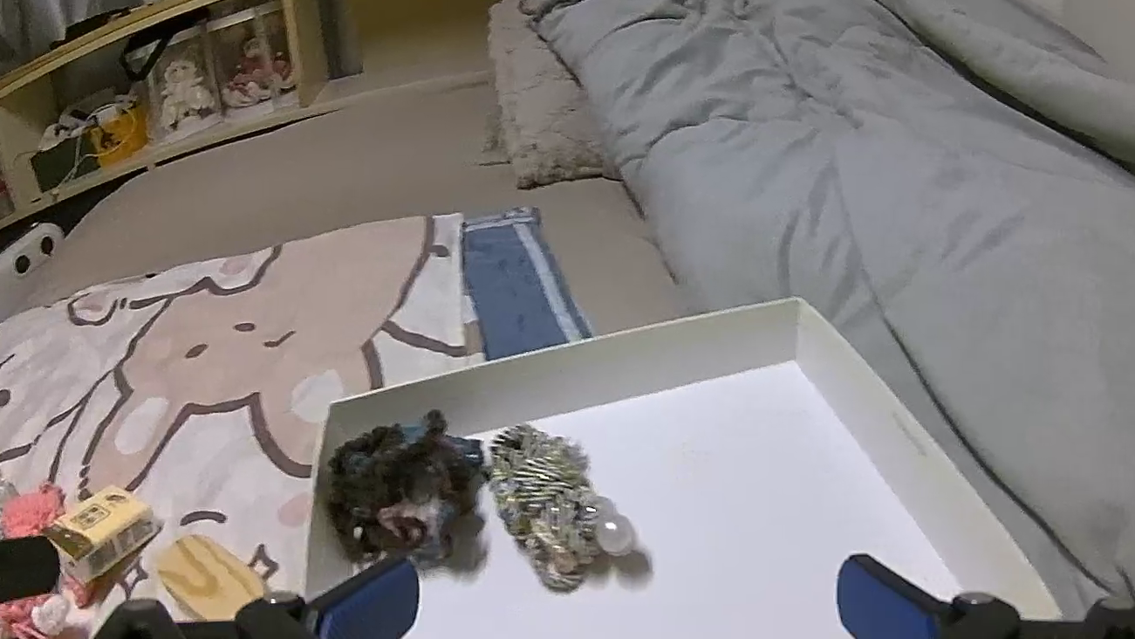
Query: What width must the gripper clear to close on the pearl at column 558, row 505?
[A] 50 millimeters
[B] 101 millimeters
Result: A
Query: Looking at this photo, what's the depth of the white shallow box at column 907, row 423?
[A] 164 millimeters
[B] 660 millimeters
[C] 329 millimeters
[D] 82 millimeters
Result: C
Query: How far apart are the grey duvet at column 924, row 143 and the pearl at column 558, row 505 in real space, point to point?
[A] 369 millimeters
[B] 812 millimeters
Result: A
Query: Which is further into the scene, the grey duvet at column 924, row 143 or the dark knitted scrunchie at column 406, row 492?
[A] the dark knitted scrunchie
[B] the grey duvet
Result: B
